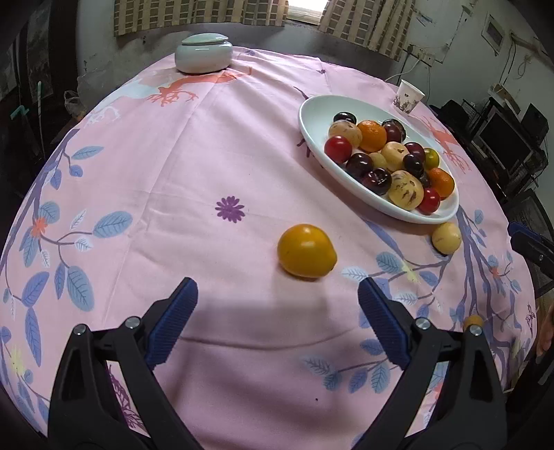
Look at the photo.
the yellow tomato aperture needed:
39 mm
the yellow tomato depth estimate:
137 mm
